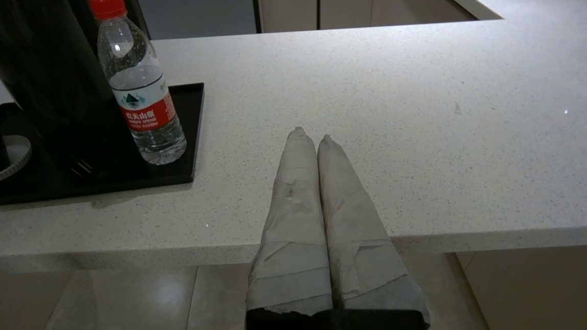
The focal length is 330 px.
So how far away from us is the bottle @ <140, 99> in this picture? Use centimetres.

37.5 cm.

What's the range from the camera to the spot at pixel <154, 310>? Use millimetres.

1069 mm.

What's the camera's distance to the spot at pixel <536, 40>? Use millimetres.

674 mm.

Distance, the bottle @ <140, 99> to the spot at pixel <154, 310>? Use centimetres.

93.9 cm.

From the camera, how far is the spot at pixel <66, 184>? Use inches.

16.6 in.

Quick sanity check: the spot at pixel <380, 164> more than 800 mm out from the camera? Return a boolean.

False

